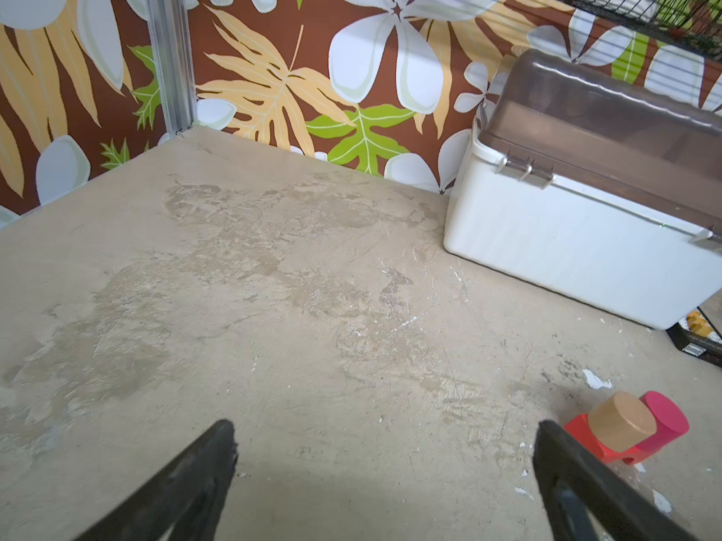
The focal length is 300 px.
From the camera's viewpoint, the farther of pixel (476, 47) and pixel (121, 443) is pixel (476, 47).
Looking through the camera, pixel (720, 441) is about 10.5 in away.
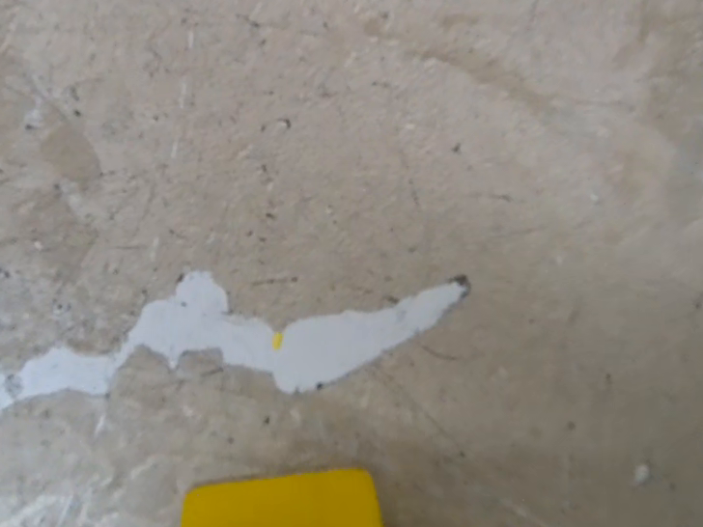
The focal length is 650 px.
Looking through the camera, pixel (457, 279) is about 4.2 in away.
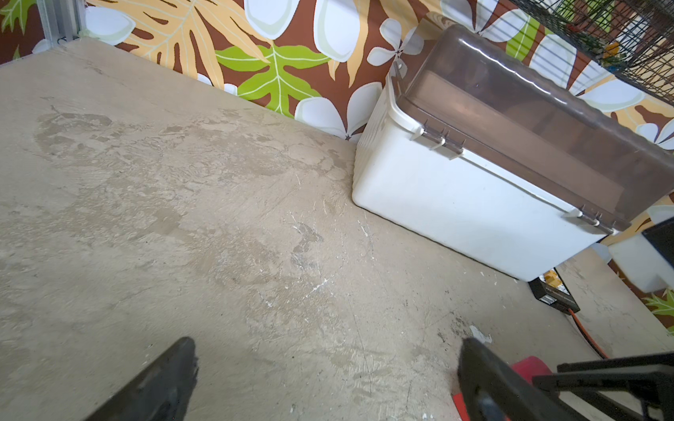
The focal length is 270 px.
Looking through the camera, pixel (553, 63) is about 18.8 in away.
